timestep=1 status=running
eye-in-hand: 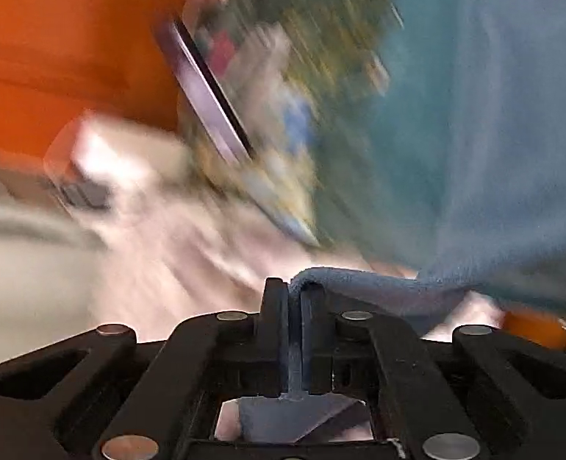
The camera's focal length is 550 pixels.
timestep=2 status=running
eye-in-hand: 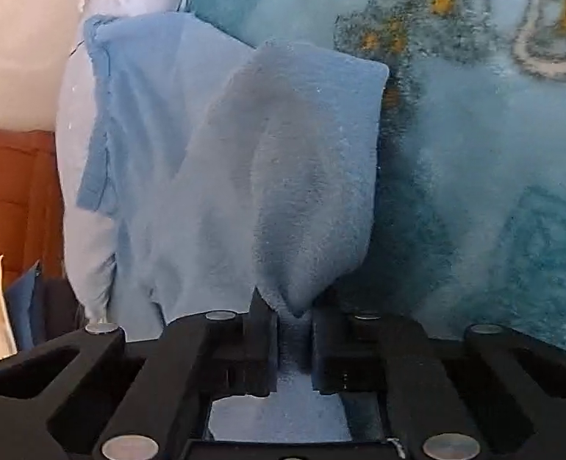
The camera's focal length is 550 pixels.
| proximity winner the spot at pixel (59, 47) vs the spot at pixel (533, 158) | The spot at pixel (533, 158) |
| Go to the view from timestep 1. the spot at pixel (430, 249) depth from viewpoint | 0.304 meters |
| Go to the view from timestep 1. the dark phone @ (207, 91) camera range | 0.513 meters |
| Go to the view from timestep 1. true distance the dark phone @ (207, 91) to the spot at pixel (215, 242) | 0.146 meters |
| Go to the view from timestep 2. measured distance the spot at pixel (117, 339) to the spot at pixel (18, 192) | 1.607 meters |
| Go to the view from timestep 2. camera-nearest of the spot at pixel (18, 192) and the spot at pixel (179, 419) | The spot at pixel (179, 419) |
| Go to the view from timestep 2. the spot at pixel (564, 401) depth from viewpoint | 0.064 meters |
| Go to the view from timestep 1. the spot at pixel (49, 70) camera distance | 0.764 meters |
